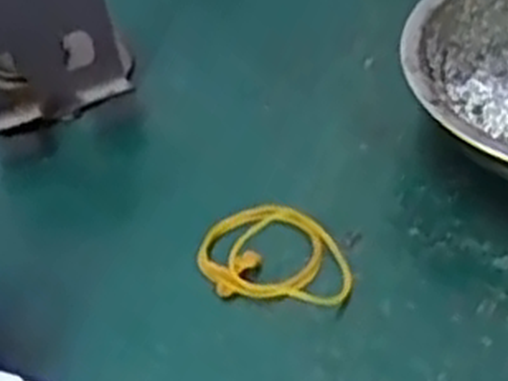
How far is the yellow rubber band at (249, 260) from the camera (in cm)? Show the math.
Endpoints: (196, 256), (351, 269)
Physical span ≈ 5.6 cm
Span in the image = √((351 − 196)² + (269 − 256)²) = 156 px
Focal length ≈ 960 px
Depth = focal length × physical span / span in the image = 960 × 5.6 / 156 = 34.5 cm
